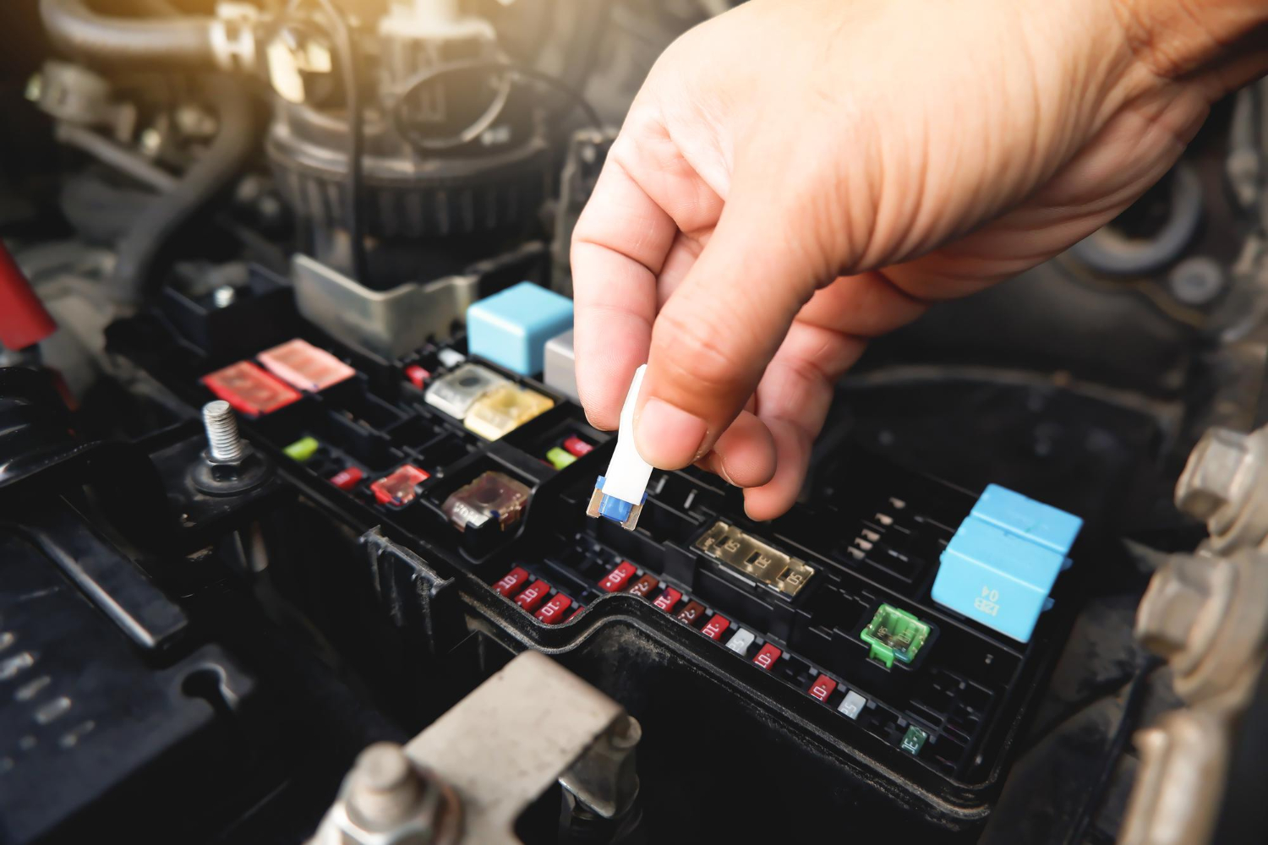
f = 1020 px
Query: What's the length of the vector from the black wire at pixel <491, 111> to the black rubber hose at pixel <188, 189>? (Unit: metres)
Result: 0.157 m
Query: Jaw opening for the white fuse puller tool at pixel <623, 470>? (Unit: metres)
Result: 0.011 m
